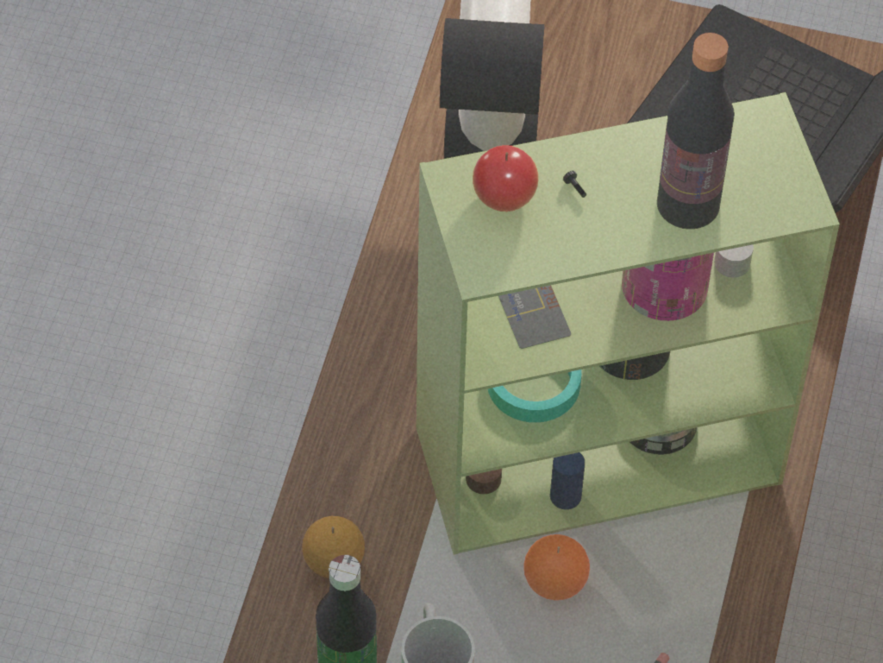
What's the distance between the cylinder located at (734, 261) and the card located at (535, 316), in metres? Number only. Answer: 0.20
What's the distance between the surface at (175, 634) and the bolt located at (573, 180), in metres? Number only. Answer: 1.22
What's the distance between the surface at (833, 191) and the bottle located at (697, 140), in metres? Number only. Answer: 0.58
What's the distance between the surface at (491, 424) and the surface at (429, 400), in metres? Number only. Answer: 0.08
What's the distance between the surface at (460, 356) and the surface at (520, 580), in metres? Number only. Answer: 0.39
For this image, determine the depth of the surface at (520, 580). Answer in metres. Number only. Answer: 3.00
